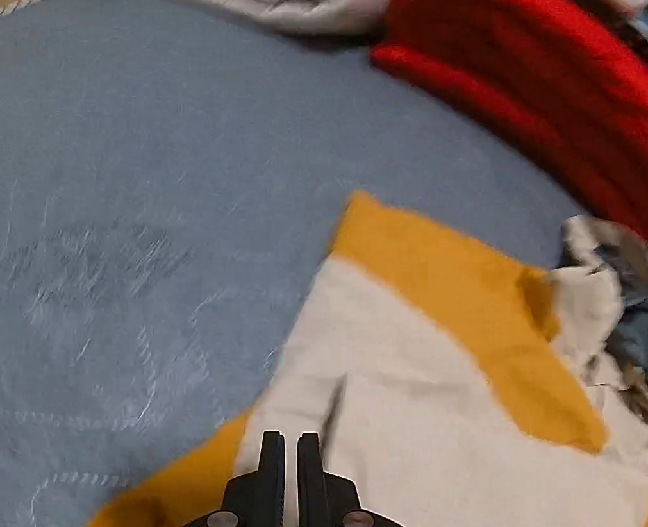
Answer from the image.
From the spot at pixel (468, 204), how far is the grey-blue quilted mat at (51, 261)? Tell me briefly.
That's roughly 15.1 inches.
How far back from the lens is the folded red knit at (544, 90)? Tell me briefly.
About 17.2 inches from the camera.
